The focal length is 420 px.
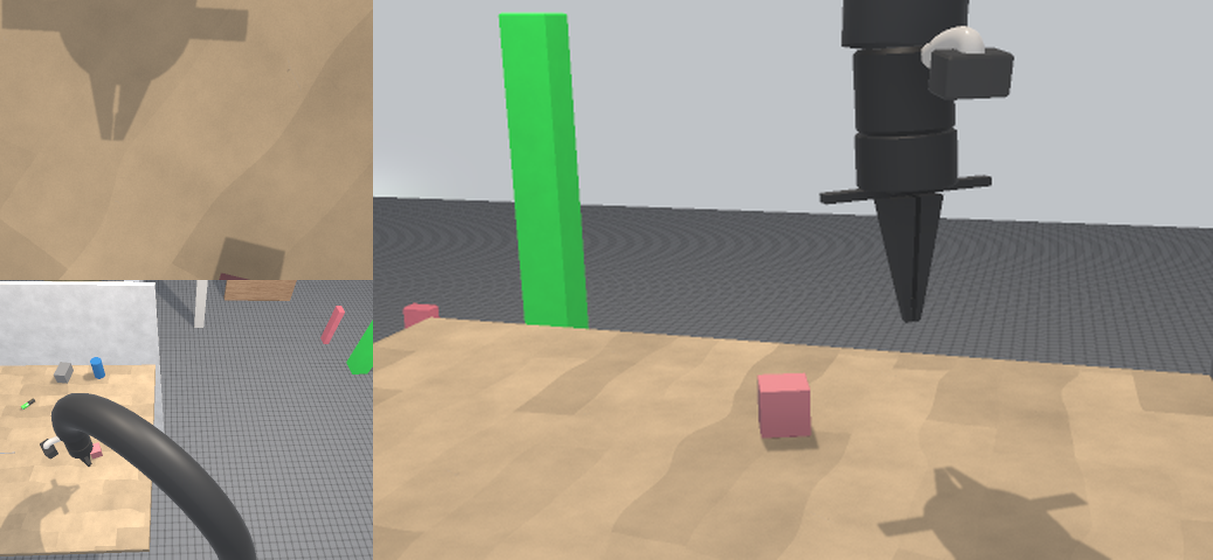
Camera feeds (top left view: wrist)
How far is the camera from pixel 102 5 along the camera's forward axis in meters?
0.21

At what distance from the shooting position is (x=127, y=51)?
21.7 centimetres

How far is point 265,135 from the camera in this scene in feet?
0.76

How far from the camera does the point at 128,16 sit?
21.7 cm

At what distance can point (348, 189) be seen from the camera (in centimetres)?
24.2

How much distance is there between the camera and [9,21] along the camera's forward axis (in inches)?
8.09

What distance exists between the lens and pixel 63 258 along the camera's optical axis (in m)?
0.21

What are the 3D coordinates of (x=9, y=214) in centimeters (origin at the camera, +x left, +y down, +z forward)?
(9.3, 3.9, 20.8)

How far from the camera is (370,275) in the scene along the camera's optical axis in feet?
0.81

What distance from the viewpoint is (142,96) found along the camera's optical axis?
0.720 feet
